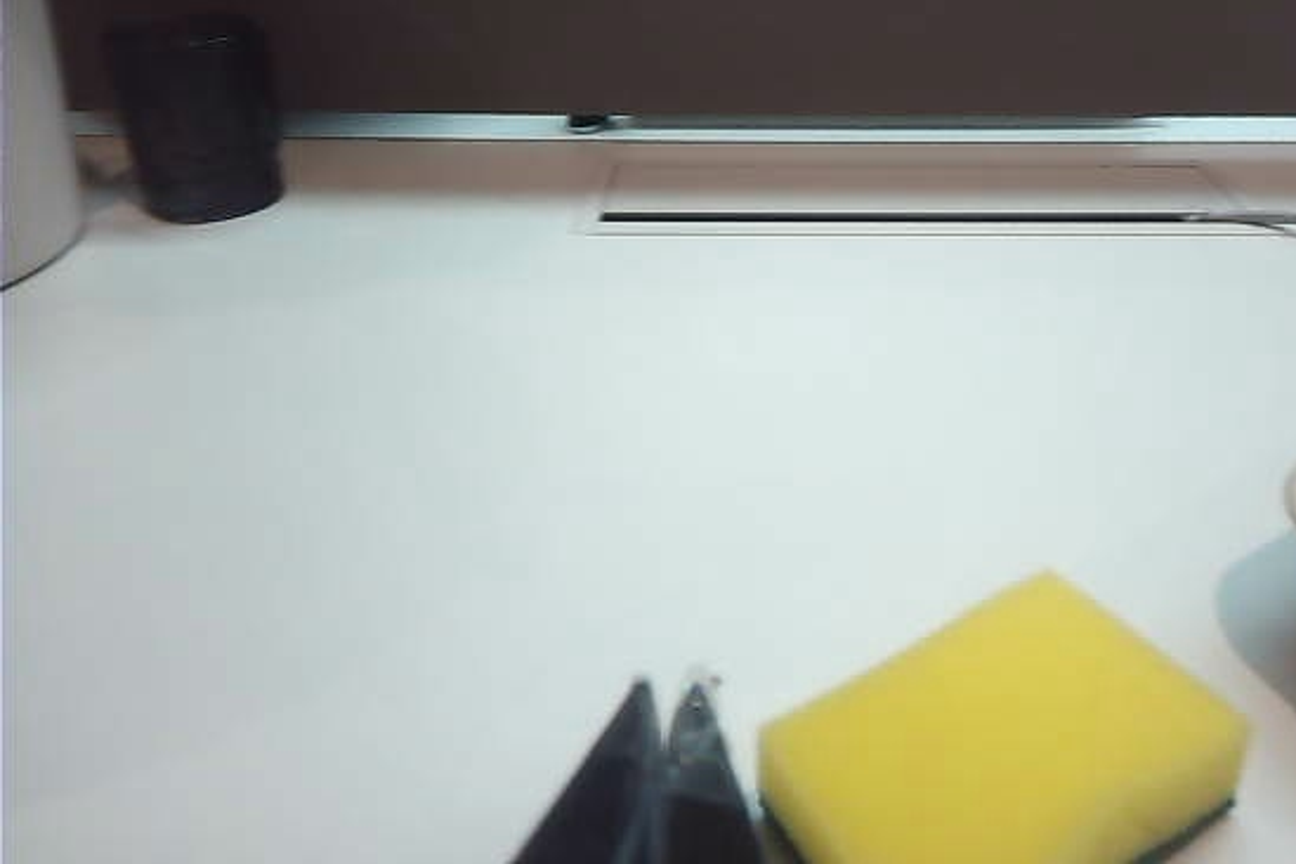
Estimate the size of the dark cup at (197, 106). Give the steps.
Real span ≈ 10.6 cm
Edge pixels: (181, 18), (218, 220)
Apparent span = √((218 − 181)² + (220 − 18)²) = 205 px
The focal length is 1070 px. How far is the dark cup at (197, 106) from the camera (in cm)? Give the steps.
Depth = focal length × real span ÷ apparent span = 1070 × 10.6 ÷ 205 = 55.3 cm
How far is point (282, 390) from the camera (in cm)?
43.4
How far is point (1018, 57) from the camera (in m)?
0.682
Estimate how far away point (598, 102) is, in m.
0.691
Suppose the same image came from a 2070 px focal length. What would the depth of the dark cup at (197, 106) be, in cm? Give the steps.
Depth = focal length × real span ÷ apparent span = 2070 × 10.6 ÷ 205 = 107.0 cm
